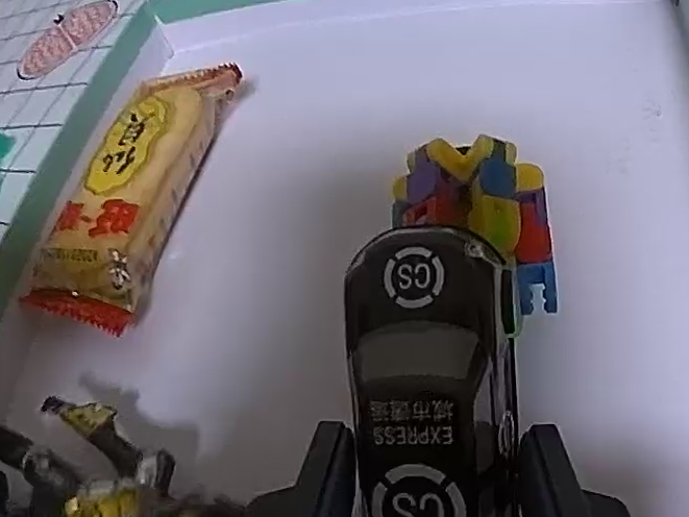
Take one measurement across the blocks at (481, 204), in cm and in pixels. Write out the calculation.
Real size ≈ 4.1 cm
Edge pixels: (408, 154), (552, 253)
Size in the image = √((552 - 408)² + (253 - 154)²) = 175 px
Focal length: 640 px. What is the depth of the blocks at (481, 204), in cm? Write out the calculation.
Depth = focal length × real size / size in the image = 640 × 4.1 / 175 = 15.0 cm
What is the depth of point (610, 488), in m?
0.14
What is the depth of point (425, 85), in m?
0.22
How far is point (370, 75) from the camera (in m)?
0.23
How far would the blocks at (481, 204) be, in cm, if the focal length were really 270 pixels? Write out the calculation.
Depth = focal length × real size / size in the image = 270 × 4.1 / 175 = 6.3 cm
